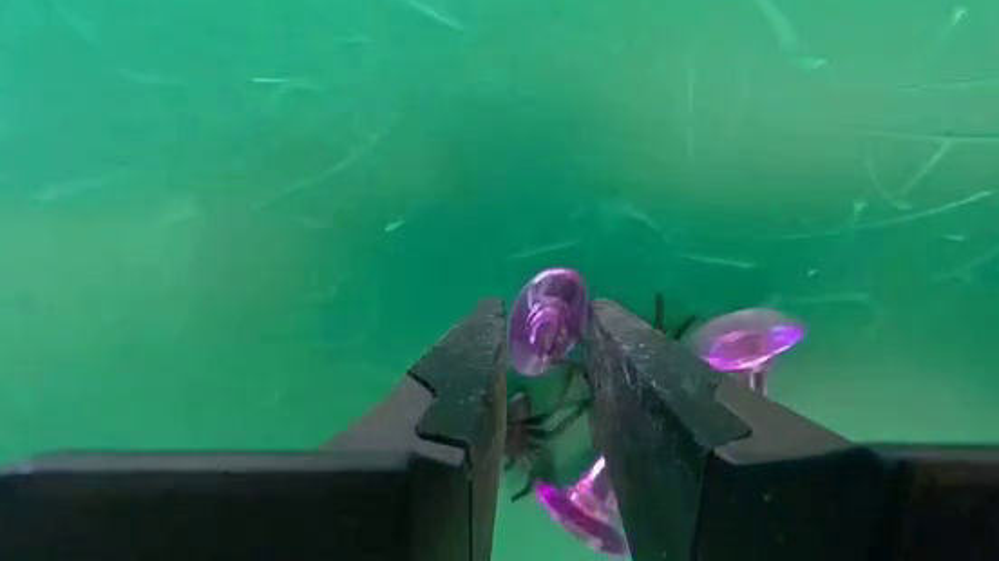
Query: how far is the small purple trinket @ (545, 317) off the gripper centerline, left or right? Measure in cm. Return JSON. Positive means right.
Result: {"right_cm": -0.2}
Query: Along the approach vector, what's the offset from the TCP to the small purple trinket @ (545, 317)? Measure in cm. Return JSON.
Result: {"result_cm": 1.4}
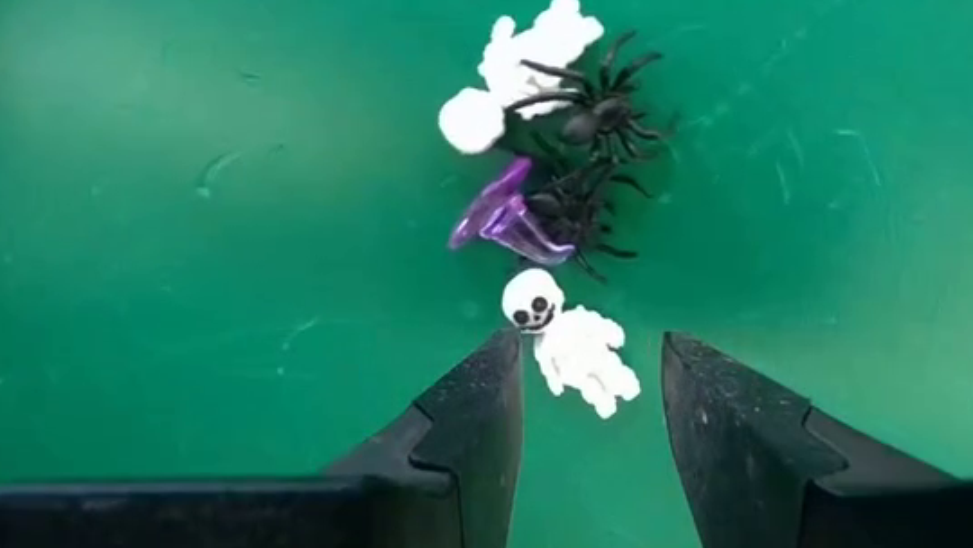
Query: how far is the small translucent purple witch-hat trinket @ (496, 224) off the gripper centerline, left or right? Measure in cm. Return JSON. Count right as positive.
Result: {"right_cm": -1.9}
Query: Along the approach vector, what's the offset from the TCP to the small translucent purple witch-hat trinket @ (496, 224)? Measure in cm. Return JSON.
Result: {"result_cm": 1.8}
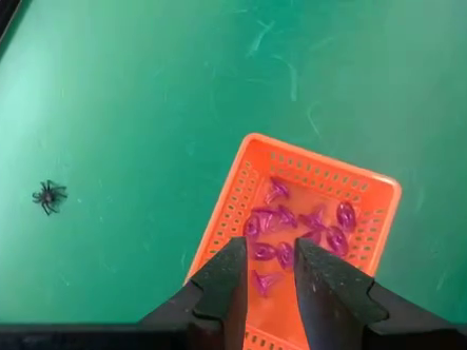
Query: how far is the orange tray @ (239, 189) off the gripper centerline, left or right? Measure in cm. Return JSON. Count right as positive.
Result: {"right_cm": -1.1}
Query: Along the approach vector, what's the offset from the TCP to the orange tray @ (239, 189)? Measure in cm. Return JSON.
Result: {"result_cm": 14.5}
